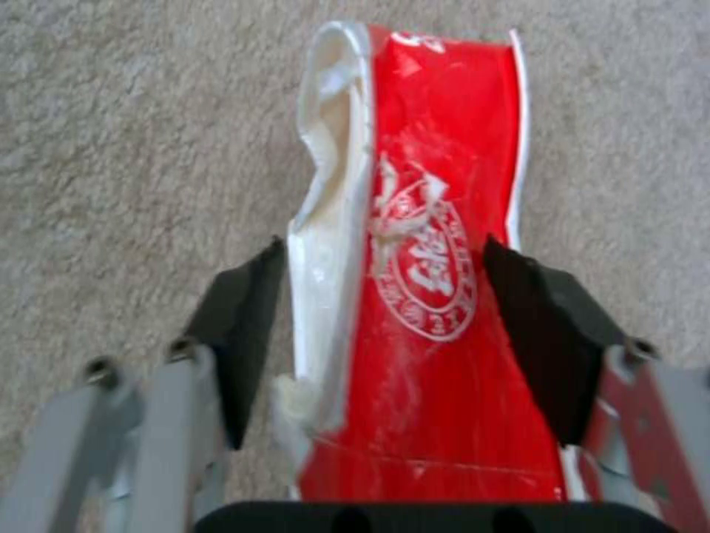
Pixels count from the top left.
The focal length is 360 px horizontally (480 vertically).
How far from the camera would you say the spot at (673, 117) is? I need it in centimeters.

That's 14.9 cm.

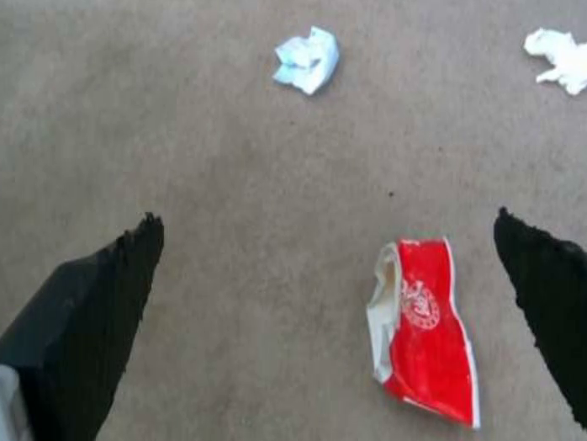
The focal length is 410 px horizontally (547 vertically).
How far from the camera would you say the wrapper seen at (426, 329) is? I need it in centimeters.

That's 38.6 cm.

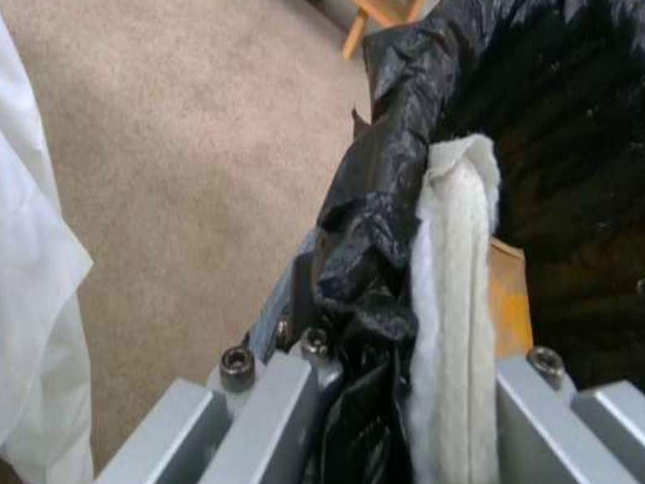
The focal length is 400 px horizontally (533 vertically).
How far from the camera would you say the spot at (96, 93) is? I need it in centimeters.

That's 73.3 cm.

